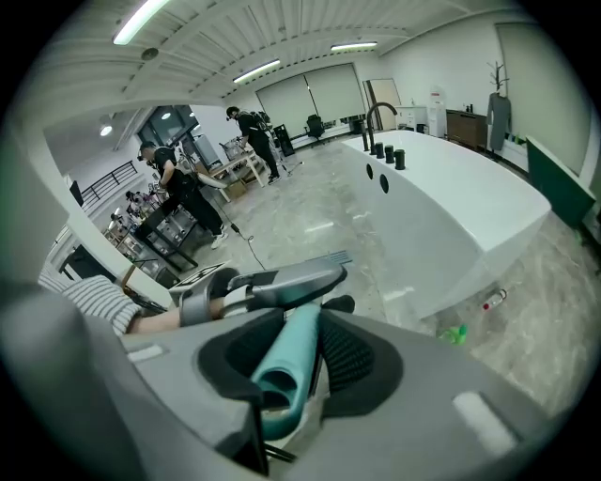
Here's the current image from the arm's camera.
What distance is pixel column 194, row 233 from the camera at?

Its depth is about 224.3cm.

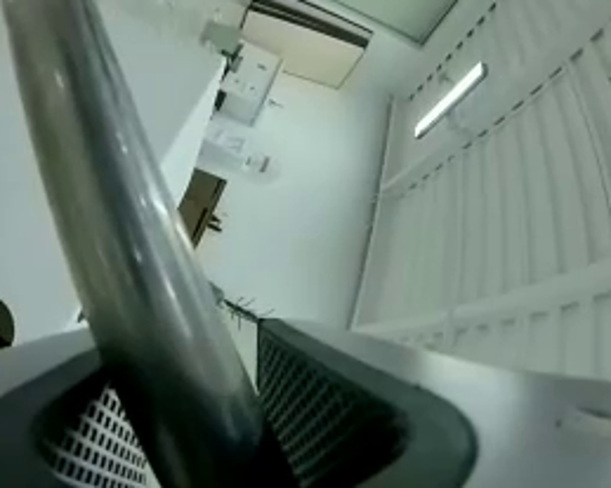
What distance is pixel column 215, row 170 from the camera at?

Its depth is about 420.1cm.

